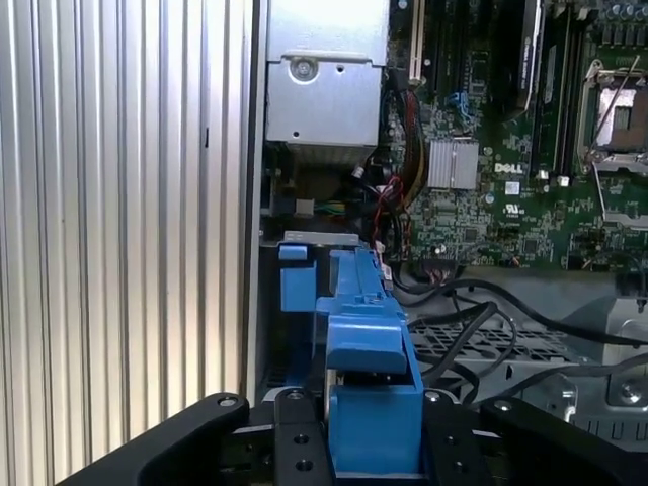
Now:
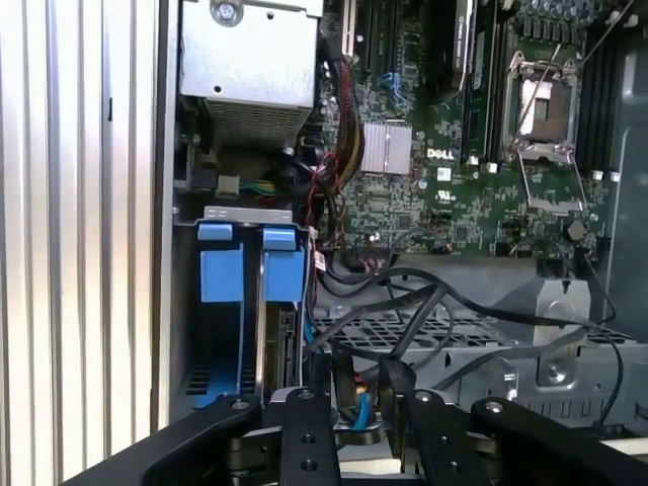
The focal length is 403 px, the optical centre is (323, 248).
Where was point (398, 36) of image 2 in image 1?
[466, 56]
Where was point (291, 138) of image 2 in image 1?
[360, 162]
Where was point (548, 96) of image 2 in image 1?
[630, 104]
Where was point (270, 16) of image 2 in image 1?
[341, 69]
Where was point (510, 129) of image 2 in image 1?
[586, 140]
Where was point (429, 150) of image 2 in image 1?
[497, 165]
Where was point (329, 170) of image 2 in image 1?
[395, 191]
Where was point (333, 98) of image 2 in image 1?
[400, 122]
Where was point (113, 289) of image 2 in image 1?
[207, 292]
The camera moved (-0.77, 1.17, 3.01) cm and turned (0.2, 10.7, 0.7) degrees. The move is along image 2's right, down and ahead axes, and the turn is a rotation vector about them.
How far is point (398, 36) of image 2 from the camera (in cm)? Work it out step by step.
Match in image 1: (466, 56)
Lens distortion: small
Without the rotation = (466, 56) rotated by (-0.2, -10.7, -0.7) degrees = (383, 65)
Parallax in y = 65 - 36 = 29 px
Pixels from centre = 65 - 248 = -183 px
Depth = (focal length * move down - pixels from centre * move ahead) / parallax = (403 * 1.17 - (-183) * 3.01) / 29 = (471.51 - (-550.83)) / 29 = 1022.34 / 29 = 35.3 cm
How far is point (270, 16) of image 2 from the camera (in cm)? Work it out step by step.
Match in image 1: (341, 69)
Lens distortion: small
Without the rotation = (341, 69) rotated by (-0.2, -10.7, -0.7) degrees = (263, 69)
Parallax in y = 69 - 16 = 53 px
Pixels from centre = 69 - 248 = -179 px
Depth = (focal length * move down - pixels from centre * move ahead) / parallax = (403 * 1.17 - (-179) * 3.01) / 53 = (471.51 - (-538.79)) / 53 = 1010.3 / 53 = 19.1 cm
